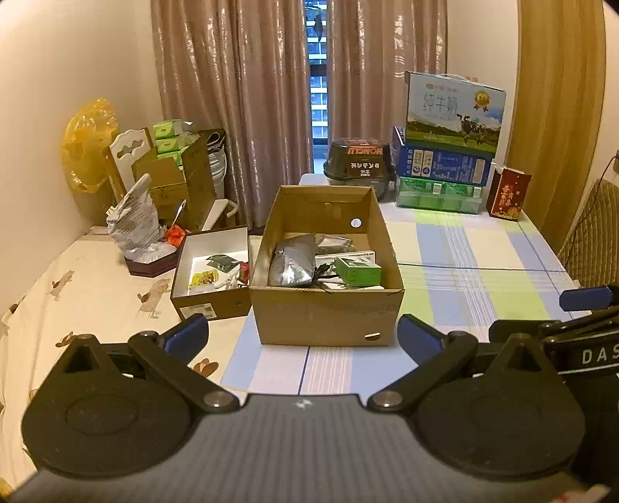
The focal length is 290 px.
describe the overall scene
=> A gripper with two dark jaws faces a cluttered indoor surface covered with patterned cloths. An open cardboard box holding pouches and small packages sits in the middle, with a shallower box beside it and stacked cartons at the back right. Shiny curtains hang behind, with a narrow gap showing the window.
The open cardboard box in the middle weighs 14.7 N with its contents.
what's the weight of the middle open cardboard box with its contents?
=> 14.7 N
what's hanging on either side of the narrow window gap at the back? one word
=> curtains
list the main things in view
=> cardboard boxes, bags, cartons, curtains, tablecloth, gripper
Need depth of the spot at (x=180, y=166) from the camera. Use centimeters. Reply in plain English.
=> I'd estimate 113.9 centimetres.
